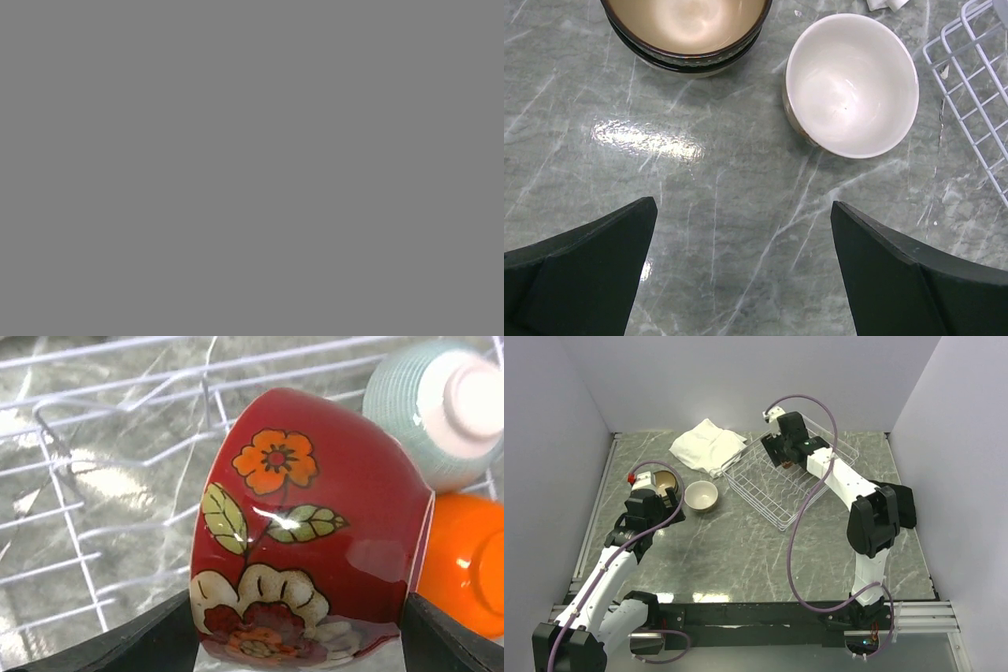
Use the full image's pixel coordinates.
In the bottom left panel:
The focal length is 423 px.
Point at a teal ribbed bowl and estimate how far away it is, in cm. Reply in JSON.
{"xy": [435, 406], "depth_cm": 26.7}
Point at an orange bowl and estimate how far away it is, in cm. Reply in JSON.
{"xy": [486, 567], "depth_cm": 26.8}
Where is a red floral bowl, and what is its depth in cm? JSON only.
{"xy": [307, 535], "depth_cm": 12.2}
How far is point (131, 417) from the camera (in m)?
0.281
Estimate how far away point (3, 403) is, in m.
0.261
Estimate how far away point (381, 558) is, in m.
0.129
